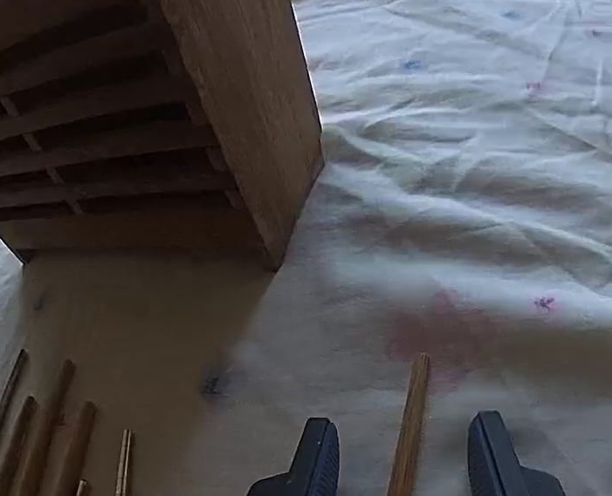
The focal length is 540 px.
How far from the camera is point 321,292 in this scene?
16.2 cm

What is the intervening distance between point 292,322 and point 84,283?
0.10 metres

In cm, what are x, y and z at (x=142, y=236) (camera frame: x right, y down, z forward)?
(-5.8, -0.5, 18.5)

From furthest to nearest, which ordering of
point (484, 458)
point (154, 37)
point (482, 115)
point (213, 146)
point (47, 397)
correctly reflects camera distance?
point (482, 115)
point (47, 397)
point (213, 146)
point (154, 37)
point (484, 458)

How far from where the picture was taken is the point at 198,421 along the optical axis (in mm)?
144

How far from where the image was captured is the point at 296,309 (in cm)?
16.1

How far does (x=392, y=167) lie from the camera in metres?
0.19

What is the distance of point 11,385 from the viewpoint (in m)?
0.17

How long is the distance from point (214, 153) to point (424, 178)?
0.251 ft

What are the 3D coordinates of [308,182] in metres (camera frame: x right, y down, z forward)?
(0.001, -0.024, 0.194)

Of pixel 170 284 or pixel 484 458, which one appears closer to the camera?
pixel 484 458

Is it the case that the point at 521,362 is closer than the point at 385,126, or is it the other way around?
the point at 521,362

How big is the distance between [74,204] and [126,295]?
0.126 feet

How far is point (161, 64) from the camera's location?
127 mm

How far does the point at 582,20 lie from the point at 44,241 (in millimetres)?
282

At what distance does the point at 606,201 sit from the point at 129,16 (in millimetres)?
149

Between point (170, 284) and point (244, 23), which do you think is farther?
point (170, 284)

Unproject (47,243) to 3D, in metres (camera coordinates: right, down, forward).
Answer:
(-0.110, -0.004, 0.210)

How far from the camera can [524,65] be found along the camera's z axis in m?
0.22

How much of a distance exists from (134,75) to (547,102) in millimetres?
157

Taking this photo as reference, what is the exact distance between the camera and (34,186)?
182 millimetres

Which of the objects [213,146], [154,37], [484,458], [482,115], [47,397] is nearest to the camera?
[484,458]

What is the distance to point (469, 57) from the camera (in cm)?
23.5
